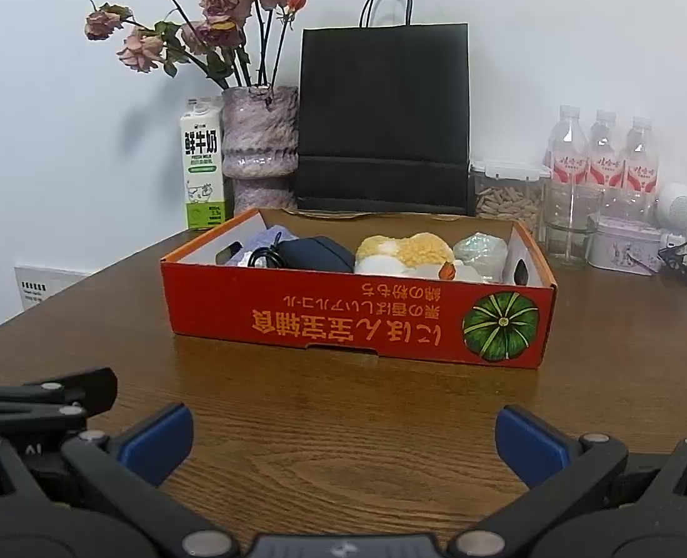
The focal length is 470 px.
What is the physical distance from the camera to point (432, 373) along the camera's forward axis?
35.2cm

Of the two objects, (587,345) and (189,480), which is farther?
(587,345)

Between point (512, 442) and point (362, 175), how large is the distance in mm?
598

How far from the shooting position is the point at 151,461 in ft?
0.314

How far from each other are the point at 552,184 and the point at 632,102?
22.8cm

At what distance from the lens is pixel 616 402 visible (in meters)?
0.300

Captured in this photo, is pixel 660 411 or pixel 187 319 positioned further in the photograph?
pixel 187 319

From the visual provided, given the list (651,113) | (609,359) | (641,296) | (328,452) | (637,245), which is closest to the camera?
(328,452)

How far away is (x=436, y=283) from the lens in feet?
1.113

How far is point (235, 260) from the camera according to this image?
1.554 ft

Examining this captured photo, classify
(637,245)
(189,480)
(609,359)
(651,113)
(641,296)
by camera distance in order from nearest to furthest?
(189,480), (609,359), (641,296), (637,245), (651,113)

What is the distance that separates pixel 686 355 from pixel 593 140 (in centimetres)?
41.1

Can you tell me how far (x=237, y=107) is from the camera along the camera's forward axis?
0.686 m

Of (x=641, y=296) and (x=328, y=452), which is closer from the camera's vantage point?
(x=328, y=452)

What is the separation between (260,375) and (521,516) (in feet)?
1.013

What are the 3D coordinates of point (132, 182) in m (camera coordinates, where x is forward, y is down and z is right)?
(0.946, -0.217, -0.469)

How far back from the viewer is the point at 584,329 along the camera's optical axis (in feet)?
1.363

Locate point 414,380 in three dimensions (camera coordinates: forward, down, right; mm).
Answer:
(342, 76, 53)

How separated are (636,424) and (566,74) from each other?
1.922 ft

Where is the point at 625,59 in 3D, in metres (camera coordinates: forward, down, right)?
(0.593, -0.363, 0.455)

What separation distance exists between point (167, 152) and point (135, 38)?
12.99 inches

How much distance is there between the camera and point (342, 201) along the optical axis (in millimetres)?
700

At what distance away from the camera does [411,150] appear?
0.648 meters
